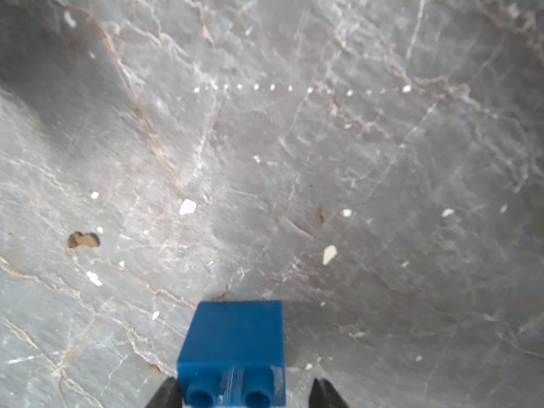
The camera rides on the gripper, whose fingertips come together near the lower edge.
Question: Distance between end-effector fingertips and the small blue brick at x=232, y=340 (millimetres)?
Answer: approx. 18 millimetres

